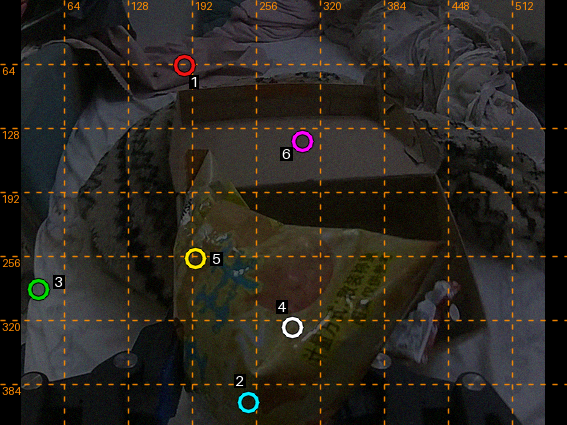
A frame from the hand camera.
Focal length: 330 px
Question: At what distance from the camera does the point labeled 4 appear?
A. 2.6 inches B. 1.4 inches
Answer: A

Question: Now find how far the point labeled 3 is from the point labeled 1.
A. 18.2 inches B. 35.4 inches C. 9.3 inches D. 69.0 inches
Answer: B

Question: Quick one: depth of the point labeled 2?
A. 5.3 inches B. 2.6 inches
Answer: B

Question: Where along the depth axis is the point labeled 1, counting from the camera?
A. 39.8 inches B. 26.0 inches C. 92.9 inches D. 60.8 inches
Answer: A

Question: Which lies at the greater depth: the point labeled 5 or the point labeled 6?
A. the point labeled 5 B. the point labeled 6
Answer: B

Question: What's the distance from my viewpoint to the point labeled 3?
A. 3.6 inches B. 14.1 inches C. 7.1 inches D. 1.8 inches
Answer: B

